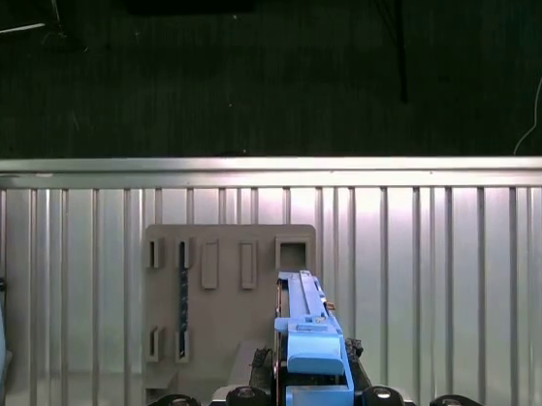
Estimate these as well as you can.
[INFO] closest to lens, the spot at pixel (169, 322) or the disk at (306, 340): The disk at (306, 340)
